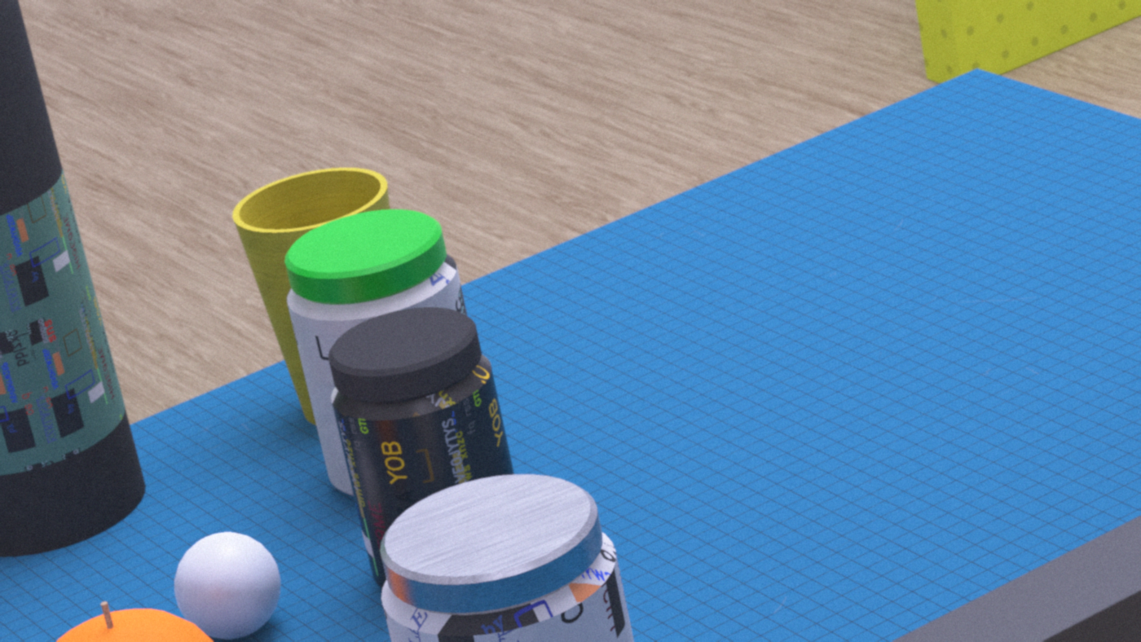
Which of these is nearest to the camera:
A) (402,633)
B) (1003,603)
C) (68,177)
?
(1003,603)

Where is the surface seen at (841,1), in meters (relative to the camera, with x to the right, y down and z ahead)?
(0.366, -0.432, 4.634)

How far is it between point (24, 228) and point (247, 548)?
0.179m

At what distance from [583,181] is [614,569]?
3041mm

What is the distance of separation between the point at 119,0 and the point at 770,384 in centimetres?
384.6

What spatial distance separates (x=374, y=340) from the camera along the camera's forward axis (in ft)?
4.492

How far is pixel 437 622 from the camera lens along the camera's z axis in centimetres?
115.6

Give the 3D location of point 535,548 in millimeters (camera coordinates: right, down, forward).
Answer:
(-12, 77, 1154)

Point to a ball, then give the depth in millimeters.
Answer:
(227, 585), 1365 millimeters

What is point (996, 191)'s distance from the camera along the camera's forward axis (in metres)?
1.665

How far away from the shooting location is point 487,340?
161.5 cm

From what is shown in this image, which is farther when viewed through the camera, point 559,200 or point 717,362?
point 559,200

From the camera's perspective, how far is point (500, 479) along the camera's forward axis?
120.7 centimetres

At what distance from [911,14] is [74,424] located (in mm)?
3158

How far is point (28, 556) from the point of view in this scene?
1494 mm

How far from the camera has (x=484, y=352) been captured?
1603mm

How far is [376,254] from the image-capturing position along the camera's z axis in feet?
4.726

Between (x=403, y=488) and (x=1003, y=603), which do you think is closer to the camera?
(x=1003, y=603)
